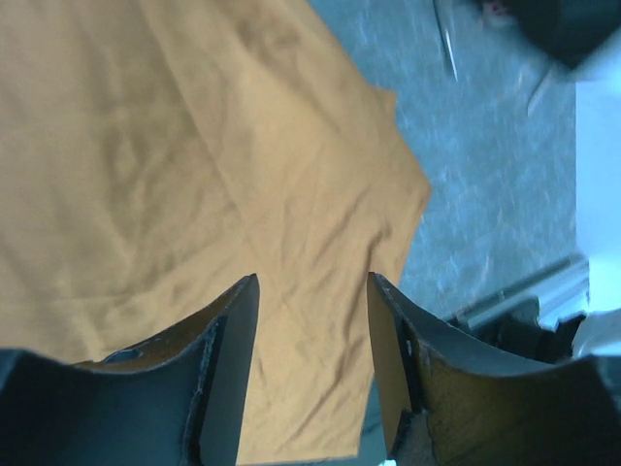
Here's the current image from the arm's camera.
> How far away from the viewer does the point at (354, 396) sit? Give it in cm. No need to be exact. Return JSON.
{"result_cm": 41}
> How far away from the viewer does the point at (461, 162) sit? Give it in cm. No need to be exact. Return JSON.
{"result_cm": 48}
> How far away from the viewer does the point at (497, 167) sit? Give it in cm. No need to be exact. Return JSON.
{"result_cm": 53}
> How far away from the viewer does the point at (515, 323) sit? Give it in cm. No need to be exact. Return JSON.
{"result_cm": 53}
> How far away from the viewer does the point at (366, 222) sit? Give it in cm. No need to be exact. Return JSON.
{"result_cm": 40}
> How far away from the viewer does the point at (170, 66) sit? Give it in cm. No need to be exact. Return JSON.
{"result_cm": 28}
